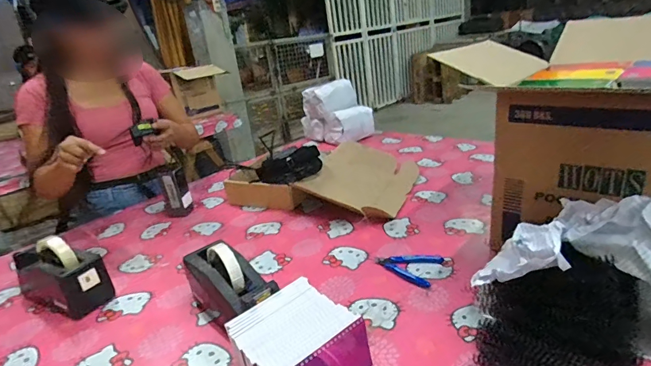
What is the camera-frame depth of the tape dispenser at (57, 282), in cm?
73.1
